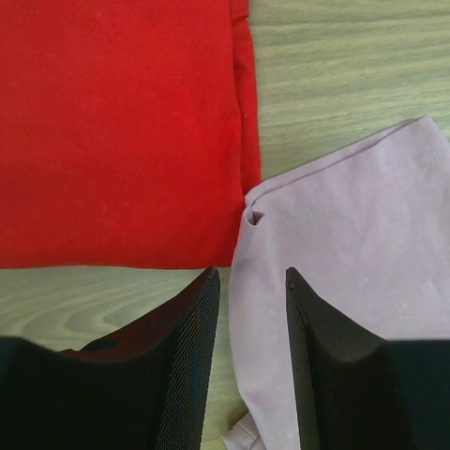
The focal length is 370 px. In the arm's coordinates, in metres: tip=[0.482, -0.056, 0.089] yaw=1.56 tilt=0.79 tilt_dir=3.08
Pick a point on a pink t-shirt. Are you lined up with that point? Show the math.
Pink t-shirt: pixel (381, 222)
Spot straight below the gripper: (250, 252)
Gap right in the image ≈ 0.078 m
Gap up in the image ≈ 0.016 m
Image right, in the arm's axes = (cos(yaw), sin(yaw)) = (cos(1.56), sin(1.56)) = (0.011, 1.000)
Image up, in the arm's axes = (-sin(yaw), cos(yaw)) = (-1.000, 0.011)
Move = gap right × image right + gap up × image up = 0.078 × (0.011, 1.000) + 0.016 × (-1.000, 0.011) = (-0.015, 0.078) m
Goal = tip + move = (0.482, -0.056) + (-0.015, 0.078) = (0.467, 0.022) m
Distance to move = √((-0.015)² + 0.078²) = 0.079 m
Lined up (within 0.02 m)? 0.079 ≥ 0.02, so no
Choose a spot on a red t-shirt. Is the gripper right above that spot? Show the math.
Red t-shirt: pixel (112, 147)
Spot straight below the gripper: (250, 252)
Gap right in the image ≈ -0.069 m
Gap up in the image ≈ 0.056 m
Image right, in the arm's axes = (cos(yaw), sin(yaw)) = (cos(1.56), sin(1.56)) = (0.011, 1.000)
Image up, in the arm's axes = (-sin(yaw), cos(yaw)) = (-1.000, 0.011)
Move = gap right × image right + gap up × image up = -0.069 × (0.011, 1.000) + 0.056 × (-1.000, 0.011) = (-0.057, -0.068) m
Goal = tip + move = (0.482, -0.056) + (-0.057, -0.068) = (0.425, -0.124) m
Distance to move = √((-0.057)² + (-0.068)²) = 0.089 m
Lined up (within 0.02 m)? 0.089 ≥ 0.02, so no
